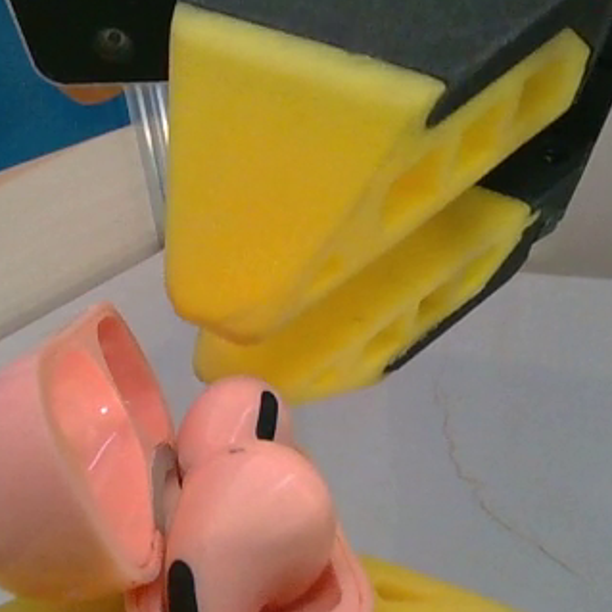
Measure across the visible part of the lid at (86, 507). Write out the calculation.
Physical size ≈ 2.0 cm
Edge pixels: (5, 369), (132, 586)
Size in pixels = √((132 − 5)² + (586 − 369)²) = 251 px
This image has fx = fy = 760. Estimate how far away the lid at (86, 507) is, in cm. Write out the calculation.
Depth = focal length × physical size / size in pixels = 760 × 2.0 / 251 = 6.1 cm
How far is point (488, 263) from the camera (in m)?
0.136
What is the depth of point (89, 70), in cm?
17.7
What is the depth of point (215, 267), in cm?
9.4
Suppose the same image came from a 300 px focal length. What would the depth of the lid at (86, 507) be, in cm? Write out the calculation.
Depth = focal length × physical size / size in pixels = 300 × 2.0 / 251 = 2.4 cm
